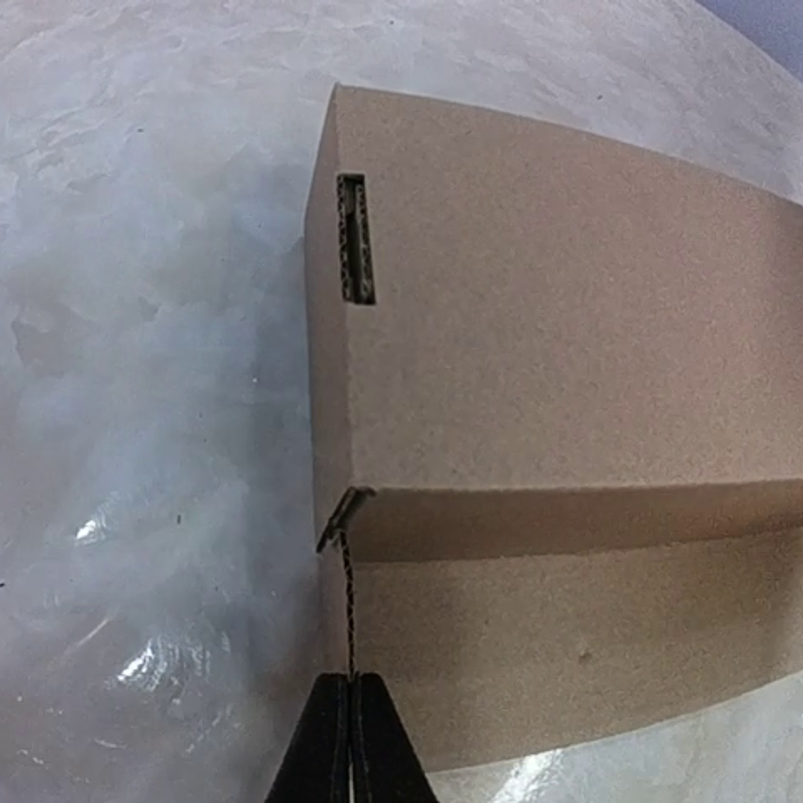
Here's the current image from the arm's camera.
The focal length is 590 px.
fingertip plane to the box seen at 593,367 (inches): 1.1
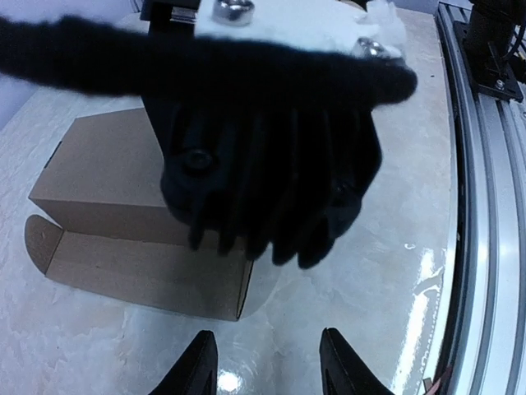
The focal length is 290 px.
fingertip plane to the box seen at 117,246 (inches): 4.2
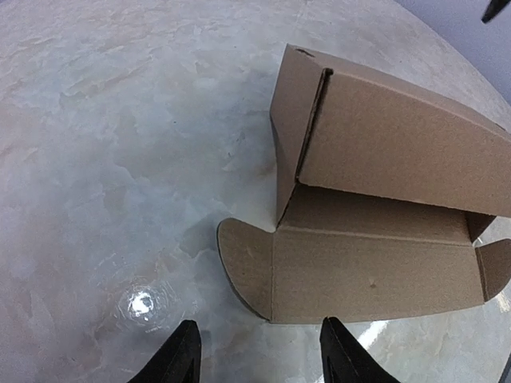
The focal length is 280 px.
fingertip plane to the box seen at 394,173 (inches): 1.9
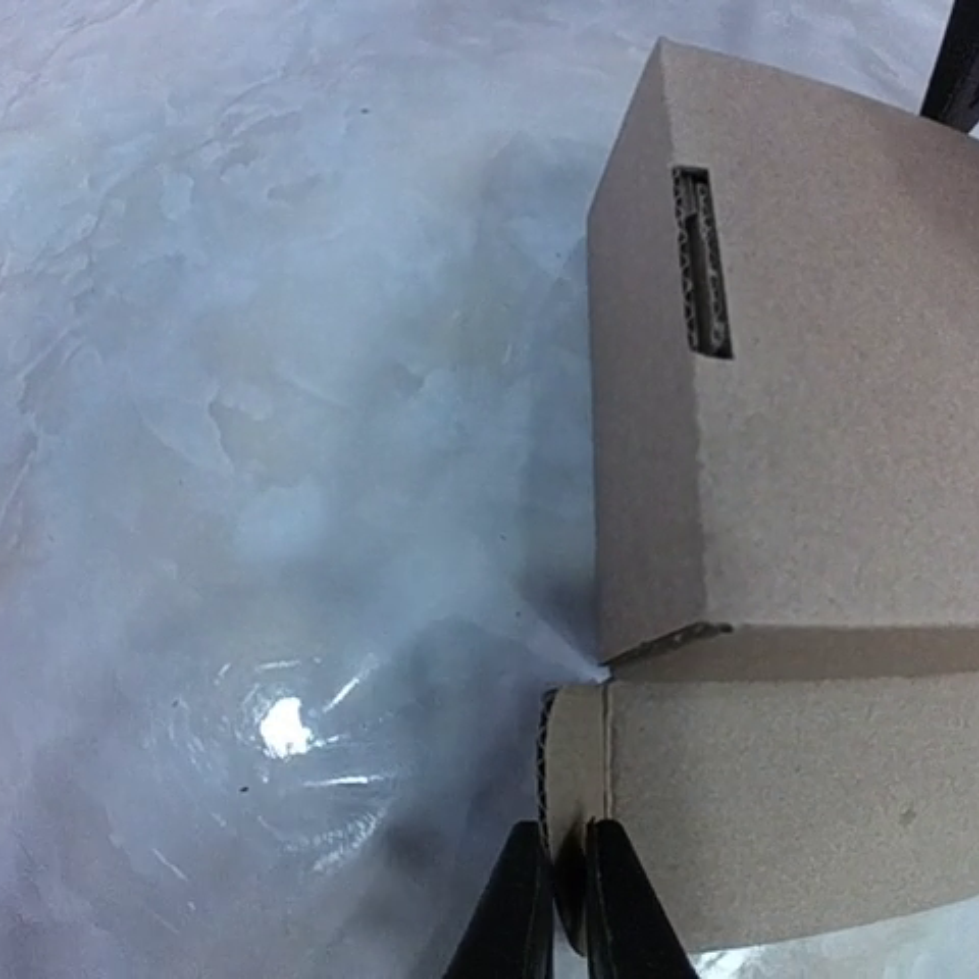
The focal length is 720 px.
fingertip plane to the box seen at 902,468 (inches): 0.4
